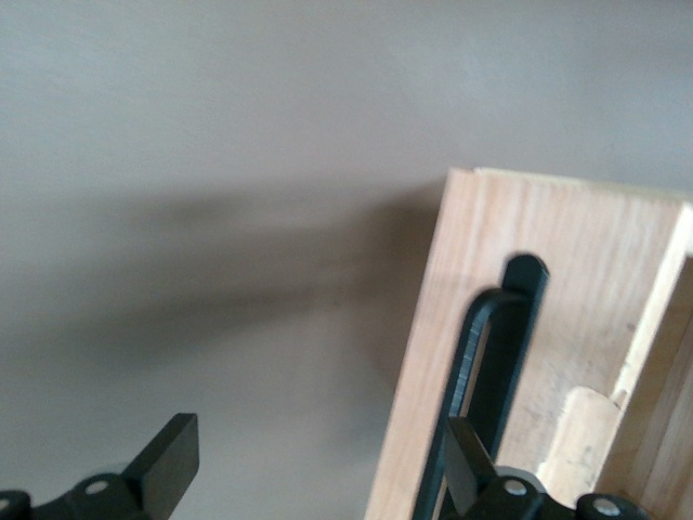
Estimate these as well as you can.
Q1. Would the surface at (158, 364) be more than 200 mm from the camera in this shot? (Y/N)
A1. Y.

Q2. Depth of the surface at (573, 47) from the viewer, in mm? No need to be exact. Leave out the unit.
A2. 522

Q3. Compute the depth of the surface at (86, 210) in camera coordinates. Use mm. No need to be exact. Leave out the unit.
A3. 340

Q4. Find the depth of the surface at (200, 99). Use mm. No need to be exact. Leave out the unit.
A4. 354

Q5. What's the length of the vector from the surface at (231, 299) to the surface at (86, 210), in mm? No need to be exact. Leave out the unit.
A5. 147

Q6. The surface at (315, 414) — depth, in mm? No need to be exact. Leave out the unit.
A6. 514

